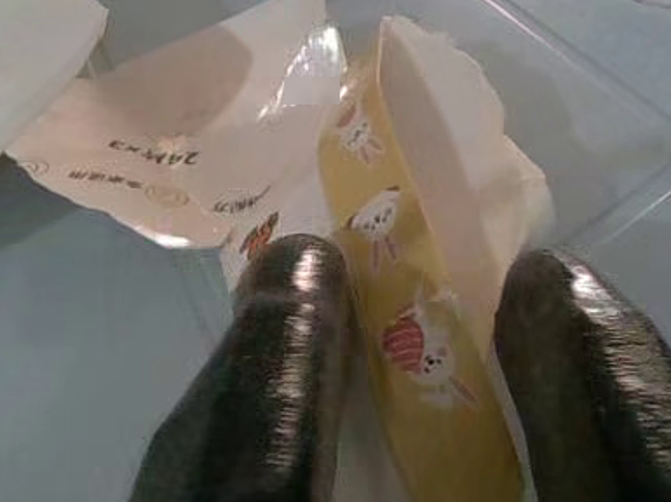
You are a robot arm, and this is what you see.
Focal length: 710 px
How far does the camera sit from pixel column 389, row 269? 10.3cm
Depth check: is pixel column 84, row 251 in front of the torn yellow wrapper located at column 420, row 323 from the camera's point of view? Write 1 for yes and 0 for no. 0
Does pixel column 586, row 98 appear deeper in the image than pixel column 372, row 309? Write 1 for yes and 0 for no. 1
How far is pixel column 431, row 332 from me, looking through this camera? 9.6cm
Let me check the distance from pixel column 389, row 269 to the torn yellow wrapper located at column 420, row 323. 1.0cm
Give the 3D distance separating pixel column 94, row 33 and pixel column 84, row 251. 5.6cm
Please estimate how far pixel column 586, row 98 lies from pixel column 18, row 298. 13.9cm
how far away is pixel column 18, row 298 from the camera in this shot 14.9cm
